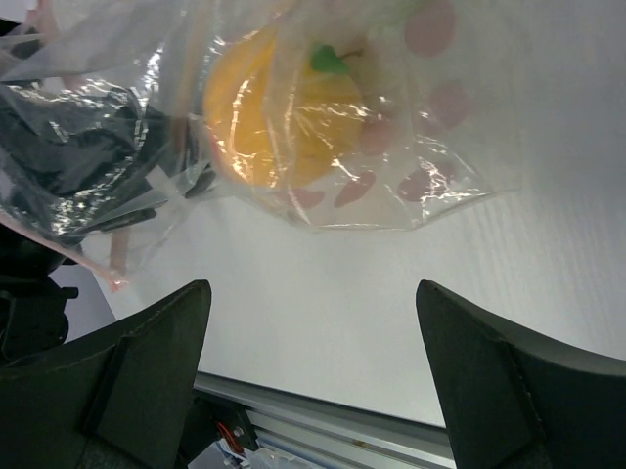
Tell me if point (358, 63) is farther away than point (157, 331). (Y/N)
Y

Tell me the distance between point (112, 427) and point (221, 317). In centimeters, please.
36.4 cm

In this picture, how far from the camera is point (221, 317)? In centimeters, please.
43.3 cm

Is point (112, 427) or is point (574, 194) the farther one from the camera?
point (574, 194)

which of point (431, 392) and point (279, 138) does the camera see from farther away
point (431, 392)

